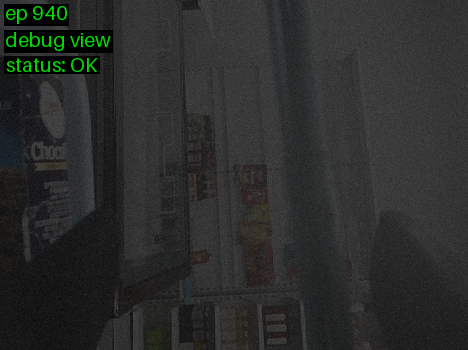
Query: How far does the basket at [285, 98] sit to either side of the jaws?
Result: Right by 7 mm.
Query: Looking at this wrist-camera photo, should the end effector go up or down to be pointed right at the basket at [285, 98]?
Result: Up.
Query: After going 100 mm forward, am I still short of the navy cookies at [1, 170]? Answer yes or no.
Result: No.
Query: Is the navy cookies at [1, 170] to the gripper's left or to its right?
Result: Left.
